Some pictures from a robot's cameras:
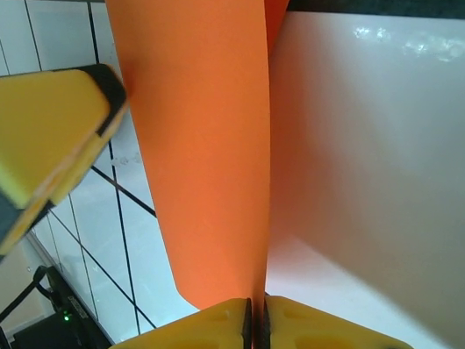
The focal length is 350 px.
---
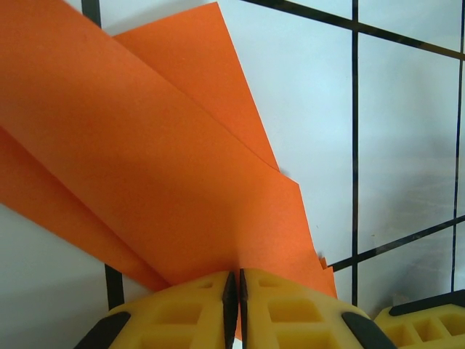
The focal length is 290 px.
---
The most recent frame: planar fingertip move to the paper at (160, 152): 0.8 in left, 1.8 in up
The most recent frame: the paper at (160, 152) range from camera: 2.9 in
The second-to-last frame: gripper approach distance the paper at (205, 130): 1.9 in
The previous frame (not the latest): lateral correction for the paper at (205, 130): 0.7 in left
